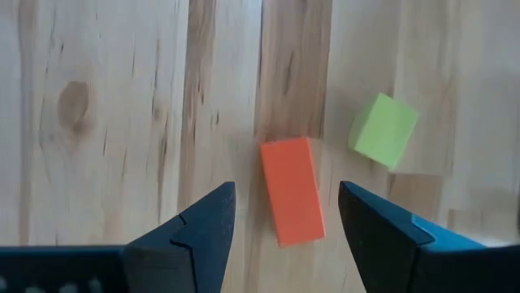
Input: Is the small green block at 385,121's width bigger than 2 cm?
Output: Yes.
Input: Is the orange-red block at 288,163's width bigger than 4 cm?
Output: No.
Input: In this picture, how far from the camera is the small green block at 385,121? [centimeters]
Output: 15.0 cm.
